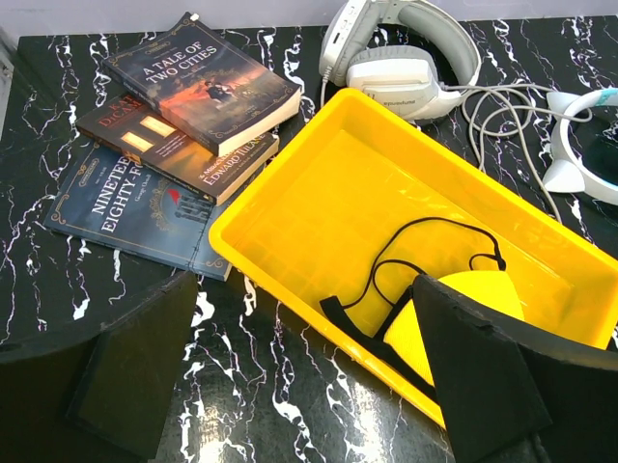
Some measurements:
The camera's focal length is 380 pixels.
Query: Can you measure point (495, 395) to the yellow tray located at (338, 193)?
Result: Approximately 37.9 cm.
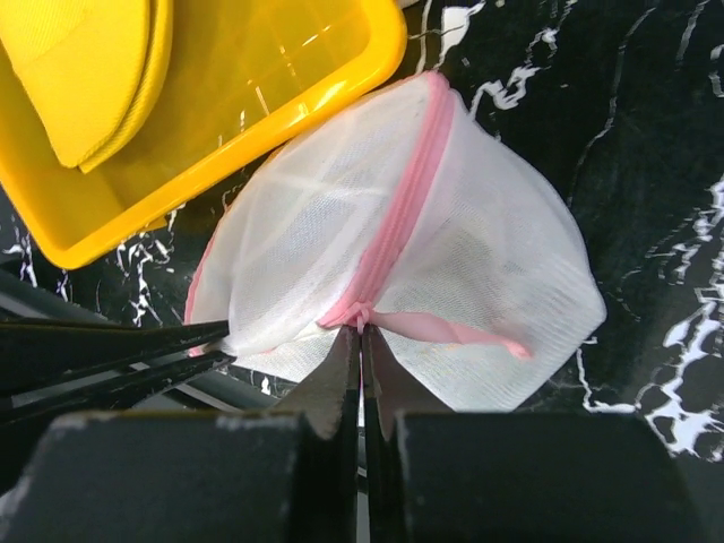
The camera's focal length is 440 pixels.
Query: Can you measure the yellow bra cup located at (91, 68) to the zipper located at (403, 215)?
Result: Approximately 20.9 cm.
